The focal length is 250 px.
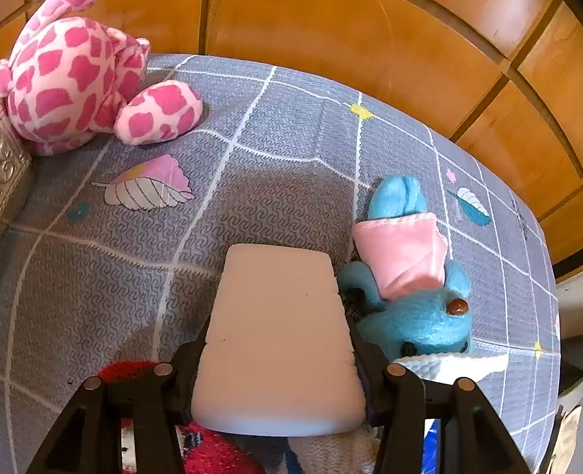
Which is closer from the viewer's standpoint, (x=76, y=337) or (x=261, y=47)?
(x=76, y=337)

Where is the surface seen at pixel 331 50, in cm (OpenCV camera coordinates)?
(5.3, -23.5, 25.1)

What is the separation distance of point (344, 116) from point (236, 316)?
0.22 meters

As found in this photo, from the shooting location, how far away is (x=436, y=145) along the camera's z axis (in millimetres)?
269

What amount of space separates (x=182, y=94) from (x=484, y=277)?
0.31 m

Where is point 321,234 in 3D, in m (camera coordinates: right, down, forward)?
(0.020, -0.001, 0.164)

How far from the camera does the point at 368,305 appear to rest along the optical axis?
0.13 meters

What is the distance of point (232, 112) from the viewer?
0.20m

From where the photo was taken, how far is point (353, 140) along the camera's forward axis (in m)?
0.22

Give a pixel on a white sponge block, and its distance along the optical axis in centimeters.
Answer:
(278,336), 8.7 centimeters

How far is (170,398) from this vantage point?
0.196 feet

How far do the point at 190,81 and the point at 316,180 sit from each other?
0.17 meters

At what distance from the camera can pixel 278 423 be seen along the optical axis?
6.1cm

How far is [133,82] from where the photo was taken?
0.14 metres

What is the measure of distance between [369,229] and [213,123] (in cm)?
14.6

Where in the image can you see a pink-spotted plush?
[80,74]

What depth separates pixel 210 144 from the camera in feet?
0.57

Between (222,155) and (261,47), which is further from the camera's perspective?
(261,47)

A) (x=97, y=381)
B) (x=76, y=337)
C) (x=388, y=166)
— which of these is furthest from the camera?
(x=388, y=166)
